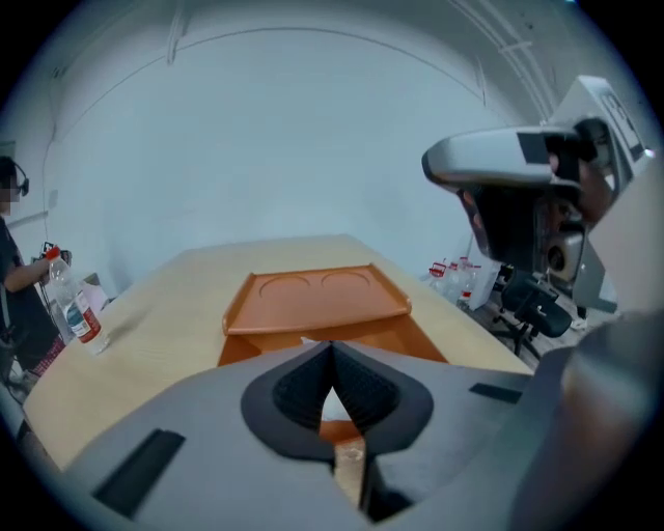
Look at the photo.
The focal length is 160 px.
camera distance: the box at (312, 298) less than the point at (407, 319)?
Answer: nope
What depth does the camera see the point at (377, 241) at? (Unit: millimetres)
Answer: 1004 millimetres
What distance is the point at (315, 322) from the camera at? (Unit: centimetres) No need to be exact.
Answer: 19 centimetres
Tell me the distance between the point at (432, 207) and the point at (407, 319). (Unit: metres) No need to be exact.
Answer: 1.16 metres
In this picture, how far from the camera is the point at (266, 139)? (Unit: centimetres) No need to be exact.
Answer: 65 centimetres
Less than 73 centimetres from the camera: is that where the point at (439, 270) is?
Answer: nope
